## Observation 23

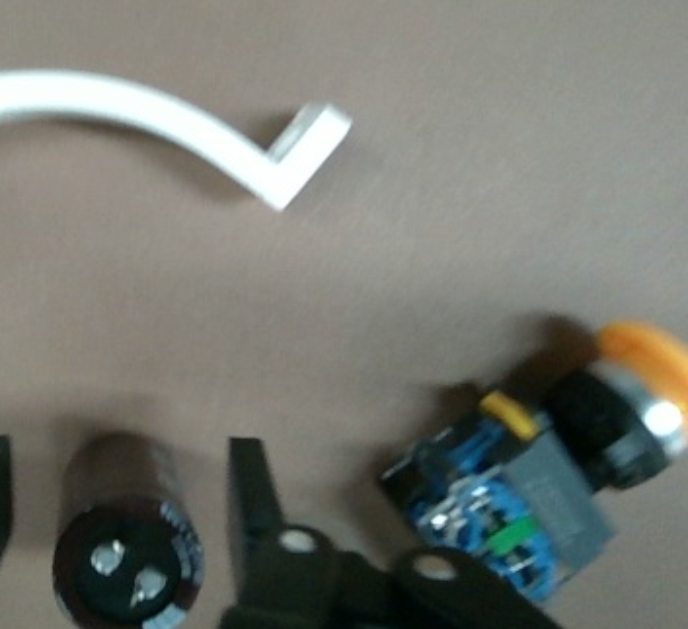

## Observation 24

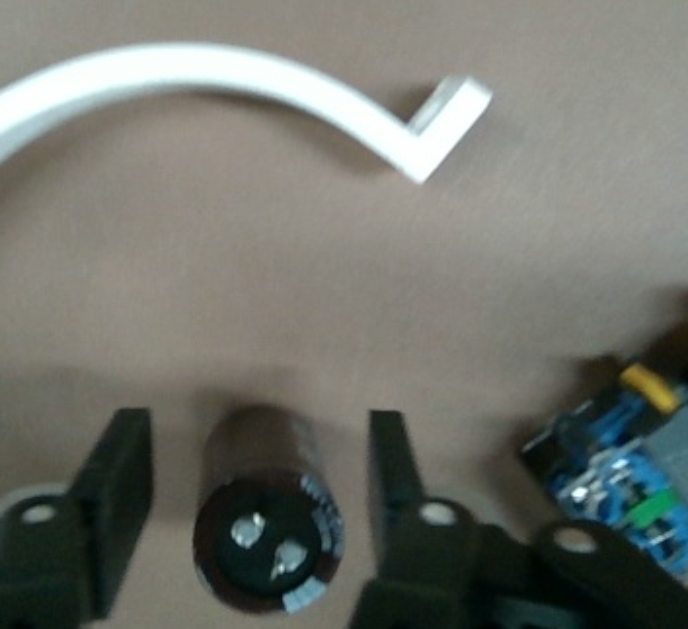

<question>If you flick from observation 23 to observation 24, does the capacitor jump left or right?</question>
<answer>right</answer>
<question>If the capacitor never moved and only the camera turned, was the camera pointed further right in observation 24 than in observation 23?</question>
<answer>no</answer>
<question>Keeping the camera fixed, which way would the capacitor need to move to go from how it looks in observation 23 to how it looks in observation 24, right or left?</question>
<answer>right</answer>
